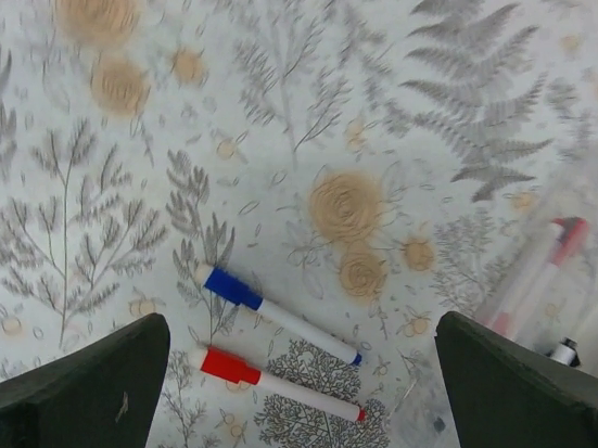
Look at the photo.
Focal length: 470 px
(1) Working up from the photo's lower edge, would the red-capped marker at (220, 363) be met later than the blue marker at (214, 279)?
Solution: no
(2) If the blue marker at (214, 279) were moved to the opposite side of the gripper, would it then be to the right of the gripper from the camera's view?
Solution: yes
(3) From the wrist camera's view, which side of the red-capped marker at (220, 363) faces away from the gripper: left or right?
Solution: left
(4) If you pan a magnifier upward starting at the photo's bottom edge, which of the blue marker at (214, 279) or the red-capped marker at (220, 363) does it pass over first?
Solution: the red-capped marker
